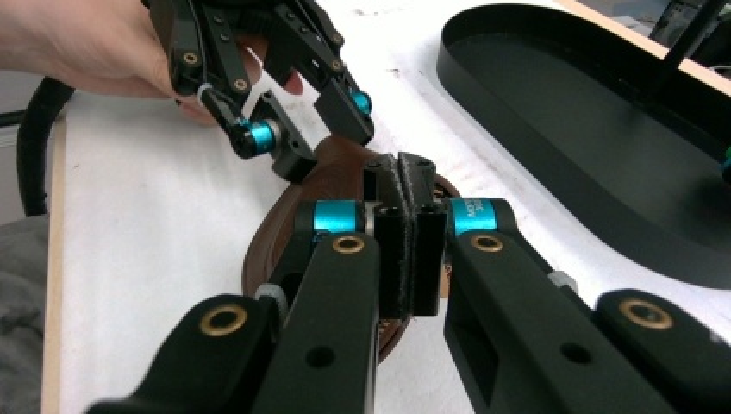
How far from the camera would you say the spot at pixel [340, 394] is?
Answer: Estimated at 0.044 m.
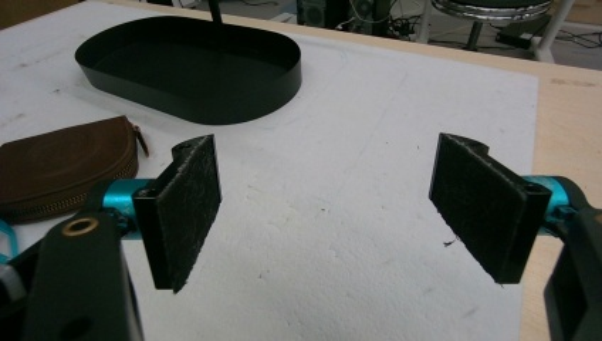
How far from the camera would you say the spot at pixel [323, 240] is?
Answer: Estimated at 0.201 m.
